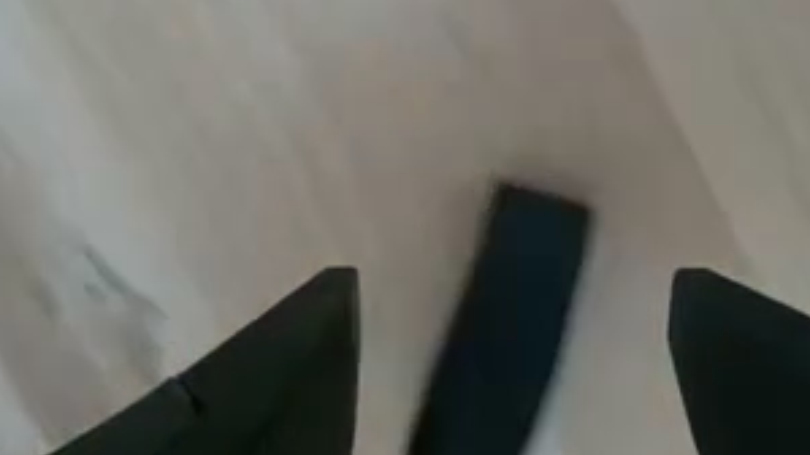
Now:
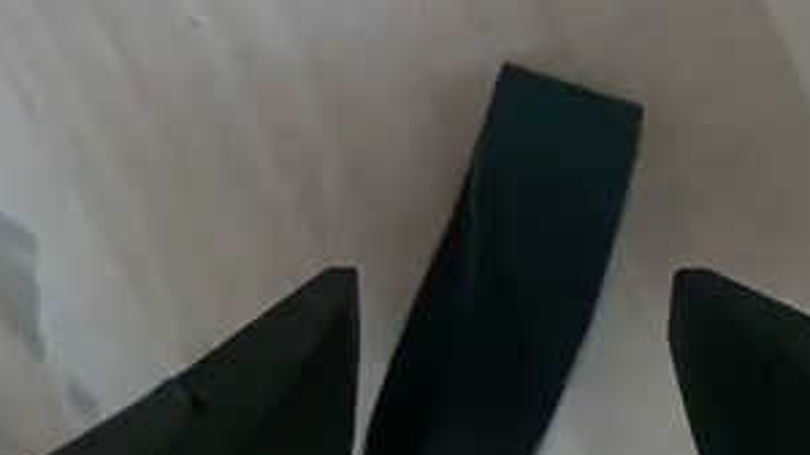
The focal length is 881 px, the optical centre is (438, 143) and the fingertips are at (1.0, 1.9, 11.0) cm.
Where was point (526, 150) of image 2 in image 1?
[511, 237]
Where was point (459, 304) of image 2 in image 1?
[466, 349]
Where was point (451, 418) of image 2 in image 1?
[458, 426]
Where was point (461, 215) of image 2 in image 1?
[469, 292]
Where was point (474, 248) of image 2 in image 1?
[476, 310]
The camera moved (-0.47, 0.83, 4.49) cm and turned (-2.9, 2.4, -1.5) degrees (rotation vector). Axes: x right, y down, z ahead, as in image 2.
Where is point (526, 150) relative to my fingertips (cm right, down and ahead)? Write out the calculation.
In image 1: (511, 237)
Lens distortion: small
With the camera's turn undone = (511, 237) rotated by (2.9, -2.4, 1.5) degrees = (472, 193)
Disparity in x = 472 - 526 = -54 px
Pixels from centre = 472 - 438 = 34 px
Depth = (focal length * move right - pixels from centre * move ahead) / disparity = (881 * (-0.47) - 34 * 4.49) / (-54) = (-414.07 - 152.66) / (-54) = -566.73 / (-54) = 10.5 cm
Right of the camera = (x - centre x) * depth / focal length = (526 - 438) * 10.5 / 881 = 1.0 cm
Down from the camera = (y - centre y) * depth / focal length = (150 - 143) * 10.5 / 881 = 0.1 cm
From the fingertips = (right, down, depth) - fingertips = (1.0, 0.1, 10.5) - (1.0, 1.9, 11.0) = (0.0, -1.8, -0.5) cm
Between the fingers? no
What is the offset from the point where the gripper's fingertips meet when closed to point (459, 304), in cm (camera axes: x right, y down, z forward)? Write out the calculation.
In image 1: (466, 349)
Lens distortion: small
With the camera's turn undone = (466, 349) rotated by (2.9, -2.4, 1.5) degrees = (424, 303)
Disparity in x = 424 - 459 = -35 px
Pixels from centre = 424 - 438 = -14 px
Depth = (focal length * move right - pixels from centre * move ahead) / disparity = (881 * (-0.47) - (-14) * 4.49) / (-35) = (-414.07 - (-62.86)) / (-35) = -351.21 / (-35) = 10.0 cm
Right of the camera = (x - centre x) * depth / focal length = (459 - 438) * 10.0 / 881 = 0.2 cm
Down from the camera = (y - centre y) * depth / focal length = (304 - 143) * 10.0 / 881 = 1.8 cm
From the fingertips = (right, down, depth) - fingertips = (0.2, 1.8, 10.0) - (1.0, 1.9, 11.0) = (-0.8, -0.1, -1.0) cm
Between the fingers? yes
